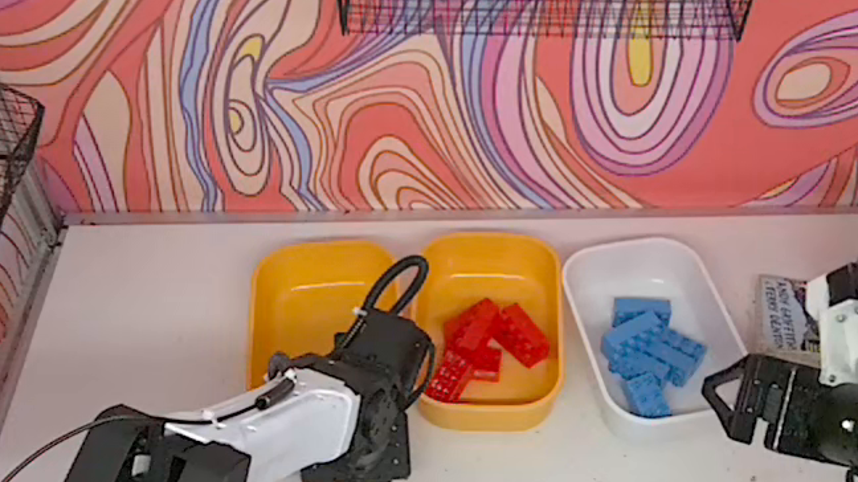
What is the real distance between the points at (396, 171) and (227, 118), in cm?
21.8
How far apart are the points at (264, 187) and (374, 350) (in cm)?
51.1
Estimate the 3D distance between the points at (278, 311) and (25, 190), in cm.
37.1
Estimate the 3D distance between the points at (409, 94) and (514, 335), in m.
0.326
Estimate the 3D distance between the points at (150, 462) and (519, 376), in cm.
56.2
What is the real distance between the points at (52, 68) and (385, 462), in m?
0.618
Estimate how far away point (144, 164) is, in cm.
122.8
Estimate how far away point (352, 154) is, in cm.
122.0
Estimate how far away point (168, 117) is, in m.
1.179
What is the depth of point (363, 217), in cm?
128.3
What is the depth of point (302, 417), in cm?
65.7
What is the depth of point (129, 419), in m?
0.551
